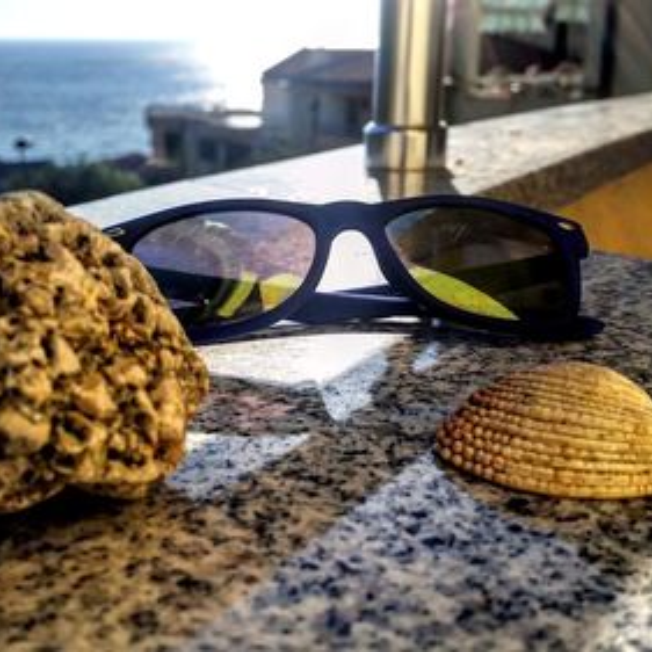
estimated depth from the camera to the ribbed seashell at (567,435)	35.0 cm
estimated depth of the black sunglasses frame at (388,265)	45.6 cm
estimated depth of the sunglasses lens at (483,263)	45.8 cm
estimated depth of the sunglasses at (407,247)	45.5 cm
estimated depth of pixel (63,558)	32.2 cm
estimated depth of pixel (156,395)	33.5 cm
